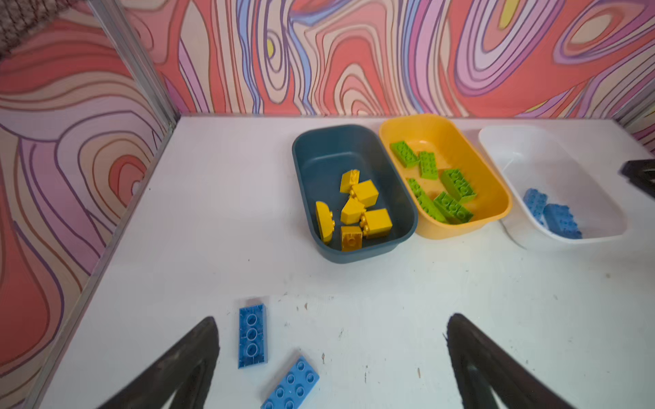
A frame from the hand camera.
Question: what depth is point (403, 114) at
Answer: 61.2cm

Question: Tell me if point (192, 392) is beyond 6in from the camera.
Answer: No

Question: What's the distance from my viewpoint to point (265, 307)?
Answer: 32.5cm

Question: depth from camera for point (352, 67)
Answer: 52.0cm

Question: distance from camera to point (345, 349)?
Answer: 30.2cm

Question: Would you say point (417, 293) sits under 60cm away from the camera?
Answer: Yes

